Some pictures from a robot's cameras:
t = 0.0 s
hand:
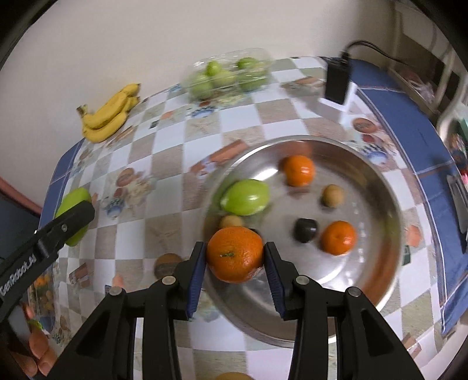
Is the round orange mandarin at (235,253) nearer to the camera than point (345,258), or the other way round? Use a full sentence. Checking point (345,258) against the round orange mandarin at (235,253), the one with less depth is the round orange mandarin at (235,253).
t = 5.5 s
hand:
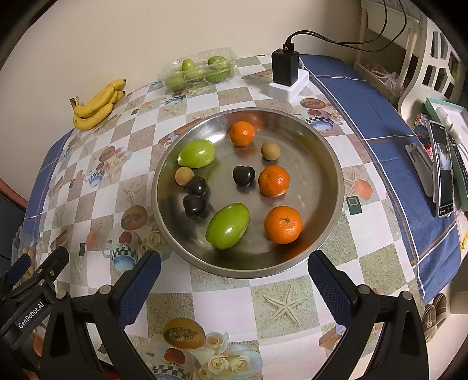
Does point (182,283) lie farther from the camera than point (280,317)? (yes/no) yes
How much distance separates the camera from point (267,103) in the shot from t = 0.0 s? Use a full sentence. The distance from the camera to point (267,103) in the shot from t = 0.0 s is 28.1 cm.
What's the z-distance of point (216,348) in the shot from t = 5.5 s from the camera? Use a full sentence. The camera sees point (216,348) in the shot from t = 5.5 s at a depth of 14.2 cm.
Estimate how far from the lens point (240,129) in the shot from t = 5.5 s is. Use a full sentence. The estimated depth of point (240,129) in the shot from t = 5.5 s from the camera is 23.0 cm.
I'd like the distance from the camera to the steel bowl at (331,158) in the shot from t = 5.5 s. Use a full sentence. The camera is separated from the steel bowl at (331,158) in the shot from t = 5.5 s by 19.0 cm.
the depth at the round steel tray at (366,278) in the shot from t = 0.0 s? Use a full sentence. The camera's distance to the round steel tray at (366,278) in the shot from t = 0.0 s comes out to 14.4 cm.
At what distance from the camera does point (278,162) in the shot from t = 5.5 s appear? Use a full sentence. In camera coordinates, point (278,162) in the shot from t = 5.5 s has a depth of 23.3 cm.
